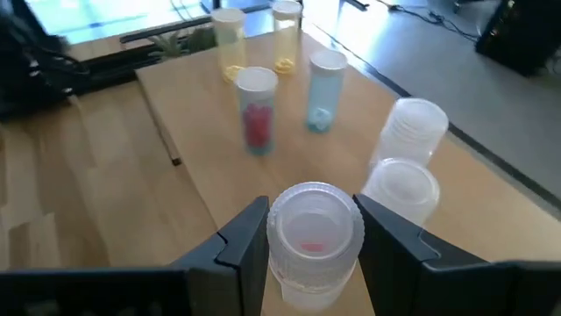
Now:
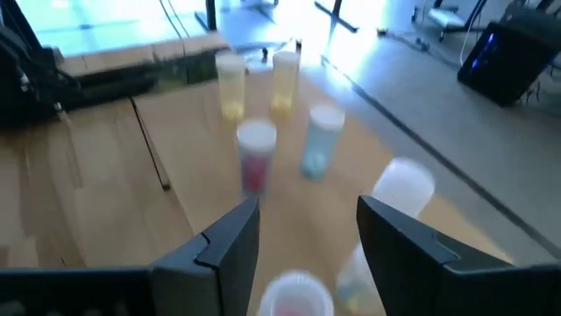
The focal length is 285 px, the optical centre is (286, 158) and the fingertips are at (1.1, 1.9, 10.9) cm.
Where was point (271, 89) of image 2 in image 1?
[273, 51]
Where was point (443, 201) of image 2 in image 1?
[455, 145]
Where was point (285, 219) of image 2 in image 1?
[291, 171]
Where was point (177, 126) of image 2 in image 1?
[179, 90]
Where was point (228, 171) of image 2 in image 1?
[232, 132]
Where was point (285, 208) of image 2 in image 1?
[290, 161]
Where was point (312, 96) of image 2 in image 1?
[314, 48]
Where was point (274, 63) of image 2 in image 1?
[276, 18]
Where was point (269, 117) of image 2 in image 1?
[270, 68]
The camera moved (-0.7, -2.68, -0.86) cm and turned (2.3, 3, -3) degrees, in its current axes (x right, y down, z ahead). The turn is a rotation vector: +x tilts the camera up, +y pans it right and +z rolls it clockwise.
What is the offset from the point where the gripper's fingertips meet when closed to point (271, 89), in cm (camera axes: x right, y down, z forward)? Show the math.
Match in image 1: (273, 51)
Lens distortion: small
Corrected for the turn = (273, 51) rotated by (-2.3, -3, 3) degrees = (264, 63)
Disparity in y = 63 − 89 = -26 px
Pixels from centre = 63 − 158 = -95 px
Depth = (focal length × move down − pixels from centre × move ahead) / disparity = (285 × (-2.68) − (-95) × (-0.86)) / (-26) = (-763.8 − 81.7) / (-26) = -845.5 / (-26) = 32.5 cm
Right of the camera = (x − centre x) × depth / focal length = (271 − 286) × 32.5 / 285 = -1.7 cm
Down from the camera = (y − centre y) × depth / focal length = (89 − 158) × 32.5 / 285 = -7.9 cm
From the fingertips = (right, down, depth) − fingertips = (-1.7, -7.9, 32.5) − (1.1, 1.9, 10.9) = (-2.8, -9.8, 21.6) cm
Is that point where the fingertips would close? no
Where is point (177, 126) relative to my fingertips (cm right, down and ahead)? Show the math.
Match in image 1: (179, 90)
Lens distortion: small
Corrected for the turn = (179, 90) rotated by (-2.3, -3, 3) degrees = (166, 95)
Disparity in y = 95 − 126 = -31 px
Pixels from centre = 95 − 158 = -63 px
Depth = (focal length × move down − pixels from centre × move ahead) / disparity = (285 × (-2.68) − (-63) × (-0.86)) / (-31) = (-763.8 − 54.18) / (-31) = -817.98 / (-31) = 26.4 cm
Right of the camera = (x − centre x) × depth / focal length = (177 − 286) × 26.4 / 285 = -10.1 cm
Down from the camera = (y − centre y) × depth / focal length = (126 − 158) × 26.4 / 285 = -3.0 cm
From the fingertips = (right, down, depth) − fingertips = (-10.1, -3.0, 26.4) − (1.1, 1.9, 10.9) = (-11.2, -4.9, 15.5) cm
Is that point where the fingertips would close? no
